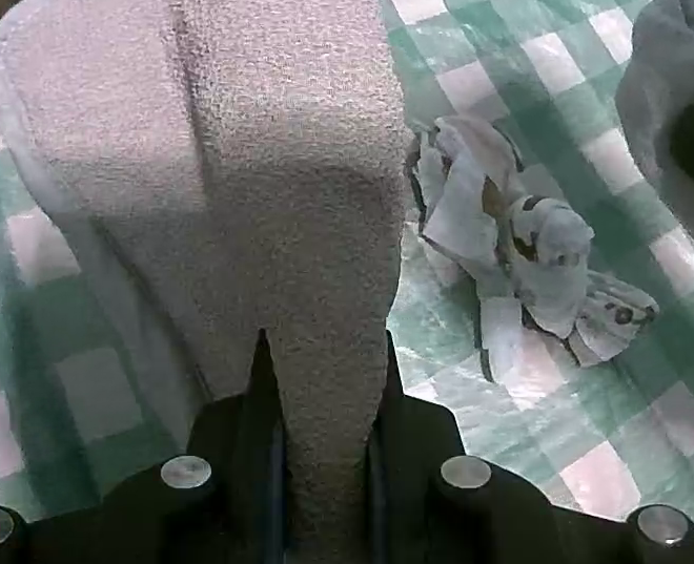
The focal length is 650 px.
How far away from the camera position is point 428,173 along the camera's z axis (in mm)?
297

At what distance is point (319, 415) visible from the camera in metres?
0.095

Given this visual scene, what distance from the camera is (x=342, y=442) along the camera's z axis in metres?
0.095

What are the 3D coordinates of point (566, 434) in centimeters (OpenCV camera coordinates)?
(10.2, 7.4, 28.6)

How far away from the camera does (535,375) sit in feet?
0.967

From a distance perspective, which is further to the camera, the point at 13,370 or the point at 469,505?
the point at 13,370

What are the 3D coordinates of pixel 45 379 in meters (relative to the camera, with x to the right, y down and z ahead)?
(-0.123, 0.044, 0.244)

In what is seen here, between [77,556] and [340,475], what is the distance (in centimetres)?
4.0

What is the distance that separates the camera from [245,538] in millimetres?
75

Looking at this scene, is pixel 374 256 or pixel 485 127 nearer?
pixel 374 256

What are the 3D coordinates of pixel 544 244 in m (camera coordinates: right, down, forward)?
(0.084, -0.014, 0.265)

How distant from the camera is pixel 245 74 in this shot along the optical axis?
9.9 centimetres

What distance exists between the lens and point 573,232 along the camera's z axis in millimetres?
265

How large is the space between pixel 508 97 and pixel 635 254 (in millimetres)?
112

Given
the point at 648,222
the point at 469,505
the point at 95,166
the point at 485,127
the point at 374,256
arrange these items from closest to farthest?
the point at 469,505 → the point at 374,256 → the point at 95,166 → the point at 485,127 → the point at 648,222

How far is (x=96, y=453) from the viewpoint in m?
0.240

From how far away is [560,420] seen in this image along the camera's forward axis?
0.288 meters

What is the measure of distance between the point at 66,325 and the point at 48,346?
1.2 centimetres

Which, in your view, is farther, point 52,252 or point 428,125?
point 428,125

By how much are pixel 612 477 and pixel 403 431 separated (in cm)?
23.0

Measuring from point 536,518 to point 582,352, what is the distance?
0.780 ft

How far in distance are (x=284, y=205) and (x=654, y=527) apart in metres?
0.070

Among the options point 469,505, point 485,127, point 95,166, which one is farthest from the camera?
point 485,127
